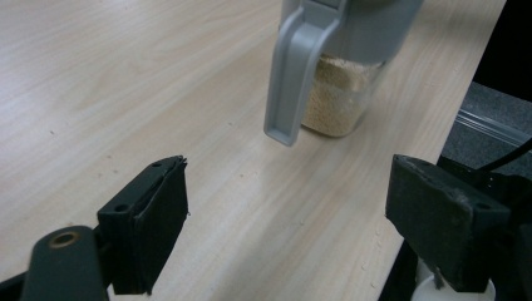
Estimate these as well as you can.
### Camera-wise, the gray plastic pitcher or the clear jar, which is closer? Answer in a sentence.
The gray plastic pitcher is in front.

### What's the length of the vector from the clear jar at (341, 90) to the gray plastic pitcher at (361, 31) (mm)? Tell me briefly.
About 41 millimeters apart.

